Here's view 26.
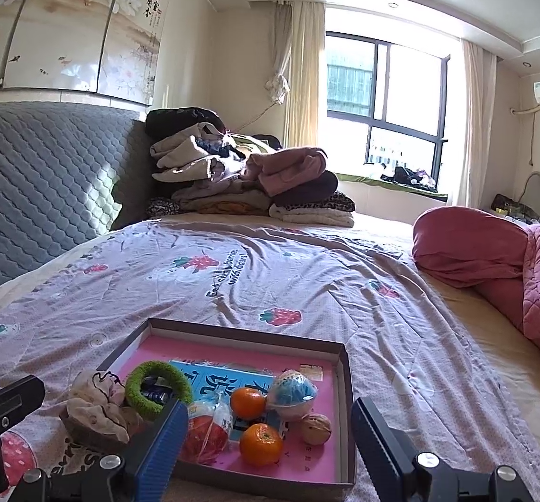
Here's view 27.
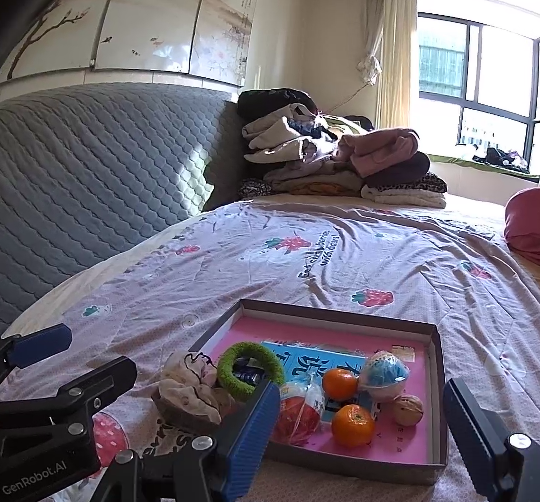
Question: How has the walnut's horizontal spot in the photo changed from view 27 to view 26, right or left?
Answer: left

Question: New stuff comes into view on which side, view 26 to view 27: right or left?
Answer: left

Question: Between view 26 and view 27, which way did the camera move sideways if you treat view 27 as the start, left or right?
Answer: right

